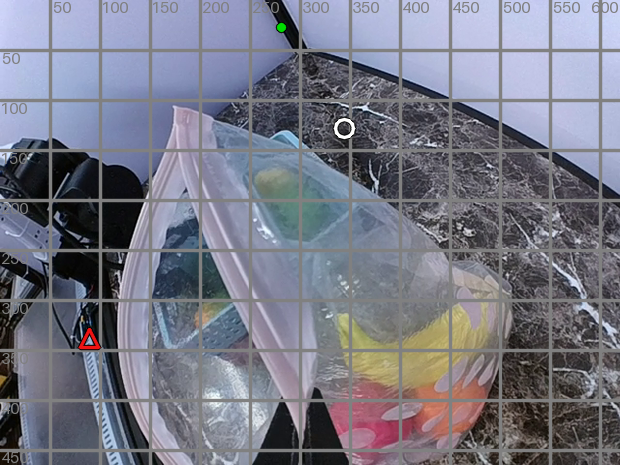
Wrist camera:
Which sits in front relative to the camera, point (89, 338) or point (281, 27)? point (89, 338)
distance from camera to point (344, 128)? about 559mm
